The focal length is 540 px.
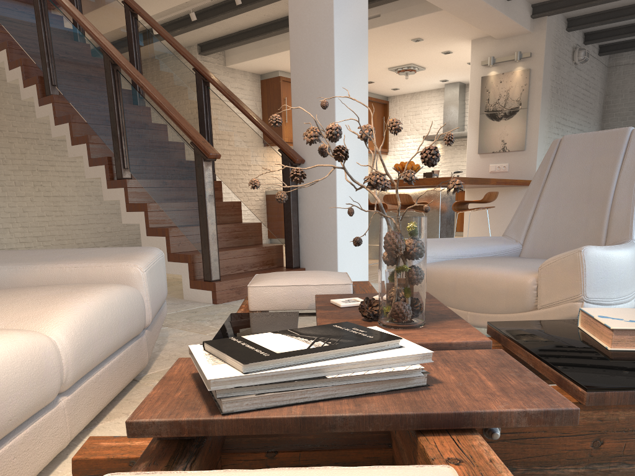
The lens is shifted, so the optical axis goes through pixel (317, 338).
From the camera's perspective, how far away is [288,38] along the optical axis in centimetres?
766

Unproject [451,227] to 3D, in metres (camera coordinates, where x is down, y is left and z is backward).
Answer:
(-1.28, -1.54, -6.24)

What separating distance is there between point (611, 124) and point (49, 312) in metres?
10.5

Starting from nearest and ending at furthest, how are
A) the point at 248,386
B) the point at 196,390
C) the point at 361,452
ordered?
the point at 248,386 < the point at 196,390 < the point at 361,452

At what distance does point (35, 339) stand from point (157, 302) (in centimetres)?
103

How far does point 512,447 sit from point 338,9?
3931 millimetres

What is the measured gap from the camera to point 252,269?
4493mm

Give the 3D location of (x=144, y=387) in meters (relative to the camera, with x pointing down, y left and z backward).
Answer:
(0.20, 0.69, -2.16)

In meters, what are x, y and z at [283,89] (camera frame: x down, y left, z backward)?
(-4.14, 0.57, -8.97)

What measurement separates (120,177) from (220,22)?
13.1 feet

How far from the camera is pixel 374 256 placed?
21.8 ft

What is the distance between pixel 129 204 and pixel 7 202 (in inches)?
181

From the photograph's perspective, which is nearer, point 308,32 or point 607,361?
point 607,361

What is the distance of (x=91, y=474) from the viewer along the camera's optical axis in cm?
109

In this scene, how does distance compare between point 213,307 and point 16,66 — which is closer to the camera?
point 213,307

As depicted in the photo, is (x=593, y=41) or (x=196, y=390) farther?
(x=593, y=41)

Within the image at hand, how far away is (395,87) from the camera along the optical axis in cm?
1038

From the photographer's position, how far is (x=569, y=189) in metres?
2.59

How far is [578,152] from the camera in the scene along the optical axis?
2596 mm

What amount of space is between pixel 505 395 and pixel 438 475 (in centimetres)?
35

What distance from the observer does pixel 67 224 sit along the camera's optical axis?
848 centimetres

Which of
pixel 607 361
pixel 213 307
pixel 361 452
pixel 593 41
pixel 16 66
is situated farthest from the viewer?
pixel 593 41

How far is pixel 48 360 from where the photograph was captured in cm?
137
